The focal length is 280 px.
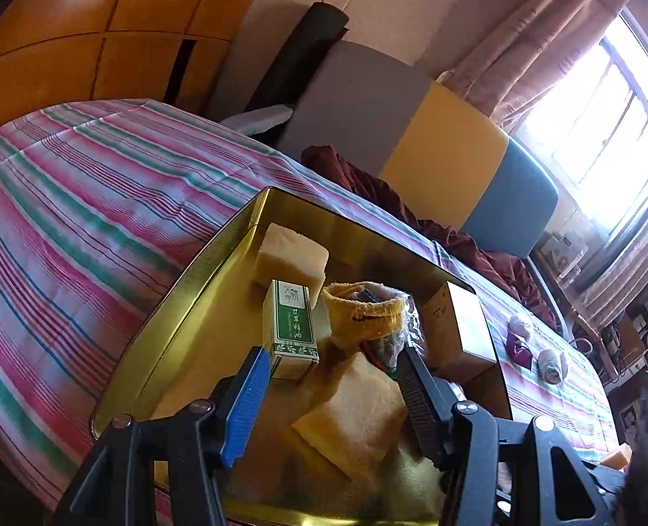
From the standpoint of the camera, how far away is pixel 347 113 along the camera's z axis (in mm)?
883

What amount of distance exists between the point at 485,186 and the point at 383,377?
100.5 centimetres

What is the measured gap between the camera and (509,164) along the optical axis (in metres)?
0.877

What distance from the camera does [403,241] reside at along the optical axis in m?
0.446

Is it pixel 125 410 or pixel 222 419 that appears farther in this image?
pixel 125 410

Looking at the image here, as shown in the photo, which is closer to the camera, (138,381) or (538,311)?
(138,381)

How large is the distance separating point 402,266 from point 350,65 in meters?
0.876

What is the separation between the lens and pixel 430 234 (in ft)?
1.797

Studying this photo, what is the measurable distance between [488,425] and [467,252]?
21.10 inches

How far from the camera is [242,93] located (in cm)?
110.4

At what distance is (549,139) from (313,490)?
66.91 inches

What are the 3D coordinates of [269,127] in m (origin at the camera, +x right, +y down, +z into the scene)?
(-0.161, -0.398, 0.745)

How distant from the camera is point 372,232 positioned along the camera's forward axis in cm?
30.3

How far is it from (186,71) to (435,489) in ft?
4.190

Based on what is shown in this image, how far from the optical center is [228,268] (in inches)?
9.68

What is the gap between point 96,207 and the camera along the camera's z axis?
22.4cm

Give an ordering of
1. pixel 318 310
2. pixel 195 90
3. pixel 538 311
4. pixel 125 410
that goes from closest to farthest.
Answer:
pixel 125 410 → pixel 318 310 → pixel 538 311 → pixel 195 90

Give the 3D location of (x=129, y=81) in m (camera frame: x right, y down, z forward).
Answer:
(-0.615, -0.582, 0.589)

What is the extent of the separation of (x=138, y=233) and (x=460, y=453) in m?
0.290

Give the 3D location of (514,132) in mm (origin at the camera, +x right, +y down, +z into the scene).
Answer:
(940, -670, 1054)

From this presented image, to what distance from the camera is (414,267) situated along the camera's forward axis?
316 millimetres

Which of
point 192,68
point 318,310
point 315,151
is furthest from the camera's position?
point 192,68

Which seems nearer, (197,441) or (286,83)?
(197,441)
